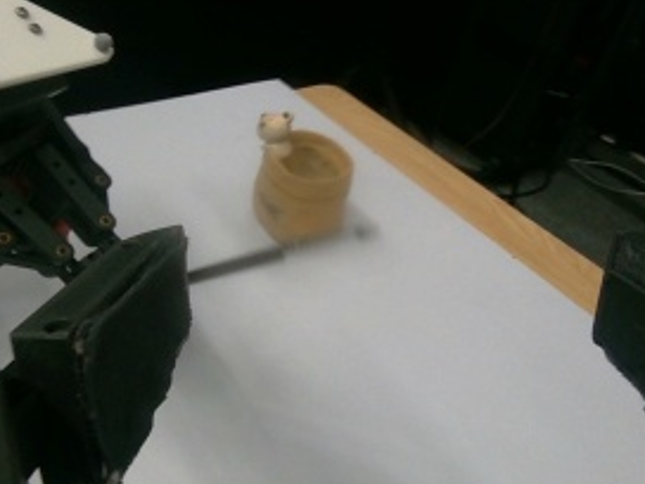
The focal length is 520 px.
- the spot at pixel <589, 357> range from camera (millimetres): 401
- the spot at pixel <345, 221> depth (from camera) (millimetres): 485
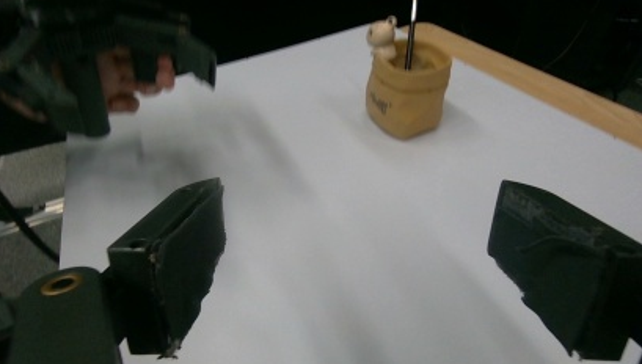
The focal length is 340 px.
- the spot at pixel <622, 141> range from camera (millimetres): 328
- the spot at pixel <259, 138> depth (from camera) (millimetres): 376
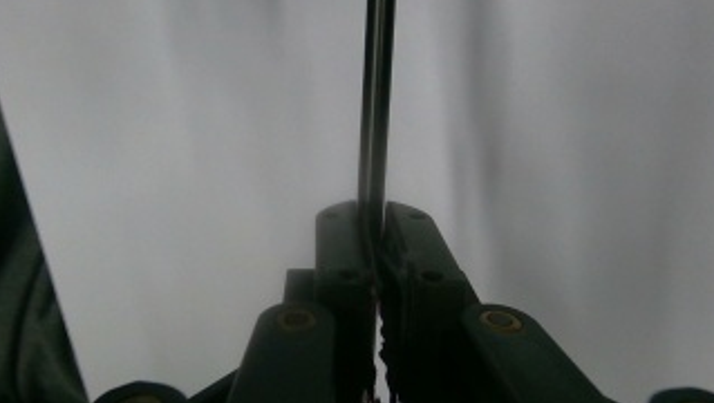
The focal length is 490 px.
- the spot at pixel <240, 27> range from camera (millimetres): 194
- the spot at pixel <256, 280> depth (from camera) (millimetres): 210
